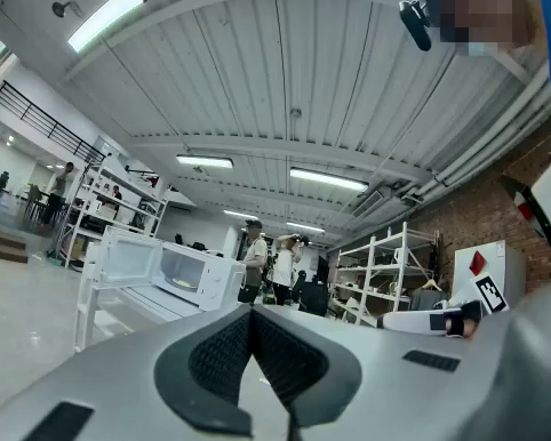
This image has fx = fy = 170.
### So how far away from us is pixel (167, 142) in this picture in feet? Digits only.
8.5

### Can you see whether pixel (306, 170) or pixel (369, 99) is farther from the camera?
pixel (306, 170)

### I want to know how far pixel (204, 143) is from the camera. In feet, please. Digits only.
8.3

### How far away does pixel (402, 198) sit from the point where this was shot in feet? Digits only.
8.4

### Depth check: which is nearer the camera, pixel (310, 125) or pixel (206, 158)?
pixel (310, 125)

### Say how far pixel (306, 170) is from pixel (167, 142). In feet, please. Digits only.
8.2

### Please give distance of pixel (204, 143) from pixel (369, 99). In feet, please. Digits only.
7.8

